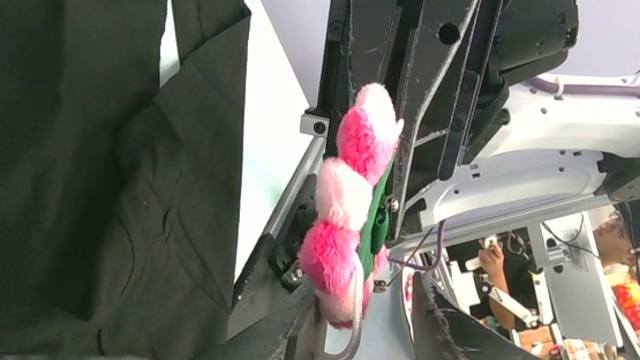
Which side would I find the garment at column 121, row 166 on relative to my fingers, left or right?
Left for the garment at column 121, row 166.
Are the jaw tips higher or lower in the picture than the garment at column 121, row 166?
In the picture, the jaw tips appear lower than the garment at column 121, row 166.
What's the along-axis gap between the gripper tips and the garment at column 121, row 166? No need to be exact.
Approx. 5 in.
